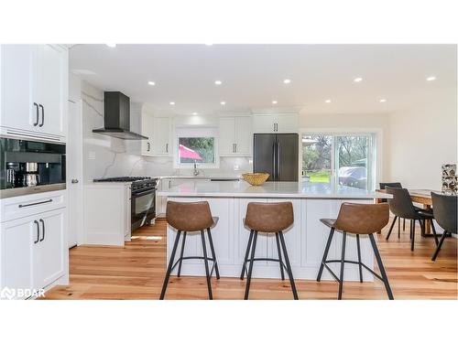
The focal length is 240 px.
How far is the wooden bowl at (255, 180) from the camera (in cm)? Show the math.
Endpoints: (242, 176), (269, 176)
True size: about 33.1 cm
Apparent size = 269 - 242 = 27 px
Distance = focal length * true size / apparent size = 240 * 33.1 / 27 = 294.2 cm
